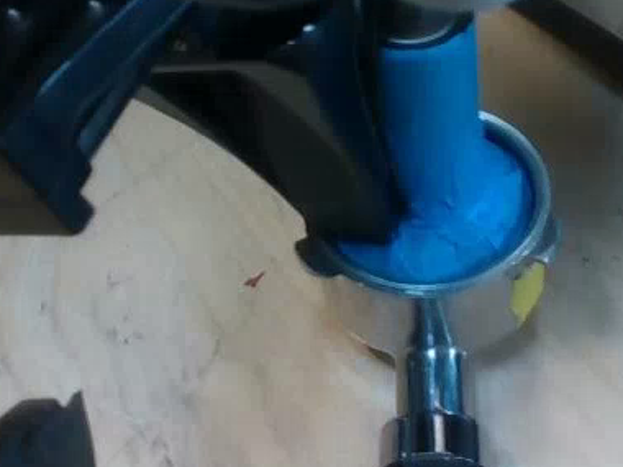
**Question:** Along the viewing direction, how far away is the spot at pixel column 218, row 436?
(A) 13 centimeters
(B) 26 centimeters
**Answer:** B

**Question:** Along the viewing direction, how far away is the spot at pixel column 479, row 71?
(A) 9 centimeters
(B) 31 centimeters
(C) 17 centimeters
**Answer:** B

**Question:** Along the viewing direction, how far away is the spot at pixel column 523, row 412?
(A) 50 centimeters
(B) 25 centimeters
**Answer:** B

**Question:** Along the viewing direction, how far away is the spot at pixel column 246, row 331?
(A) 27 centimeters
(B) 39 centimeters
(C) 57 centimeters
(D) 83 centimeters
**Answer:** A

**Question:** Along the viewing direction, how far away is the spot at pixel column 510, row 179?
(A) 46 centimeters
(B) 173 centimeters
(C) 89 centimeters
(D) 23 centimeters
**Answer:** D

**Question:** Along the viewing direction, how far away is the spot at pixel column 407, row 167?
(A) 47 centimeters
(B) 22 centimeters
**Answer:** B

